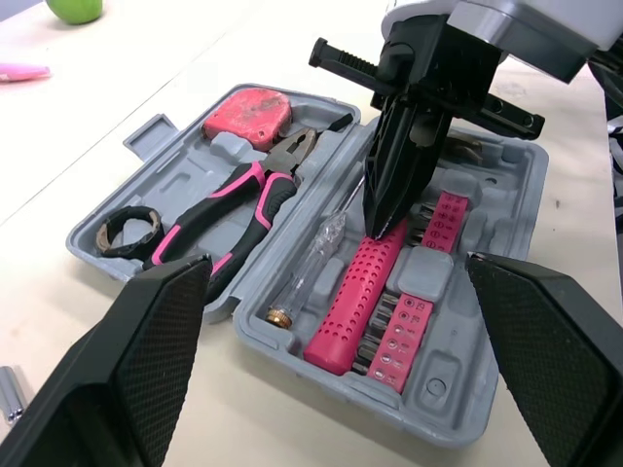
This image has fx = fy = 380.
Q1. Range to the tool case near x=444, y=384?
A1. That's 17.1 centimetres.

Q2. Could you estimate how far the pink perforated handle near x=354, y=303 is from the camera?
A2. Roughly 18.5 centimetres from the viewpoint.

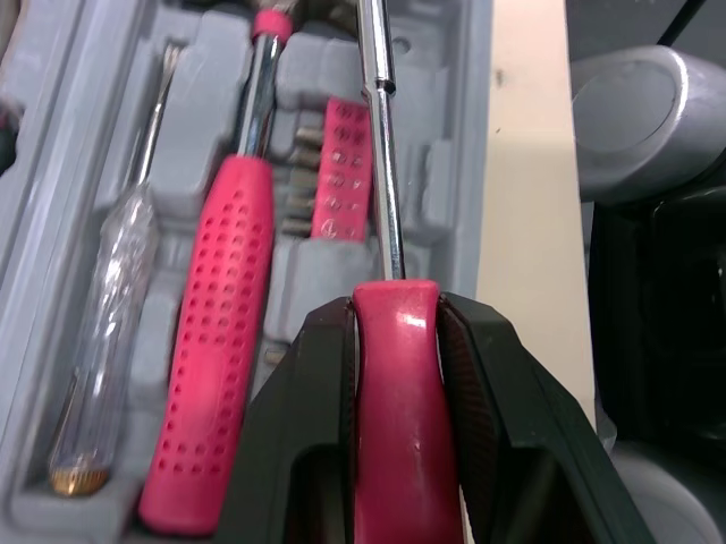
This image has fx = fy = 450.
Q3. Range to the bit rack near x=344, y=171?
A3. That's 13.9 centimetres.

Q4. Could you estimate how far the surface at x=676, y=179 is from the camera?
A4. Roughly 25.5 centimetres from the viewpoint.

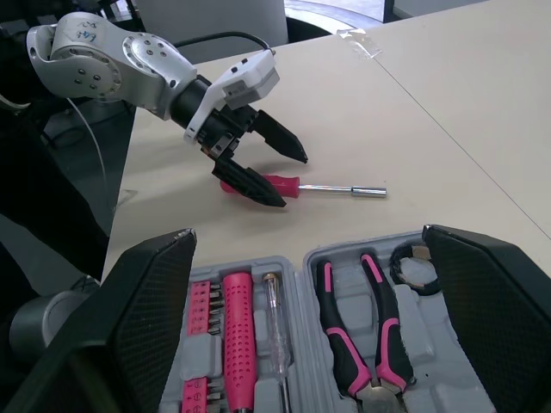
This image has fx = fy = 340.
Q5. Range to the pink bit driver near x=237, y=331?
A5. That's 24.0 centimetres.

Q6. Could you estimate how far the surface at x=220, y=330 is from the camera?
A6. Roughly 25.1 centimetres from the viewpoint.

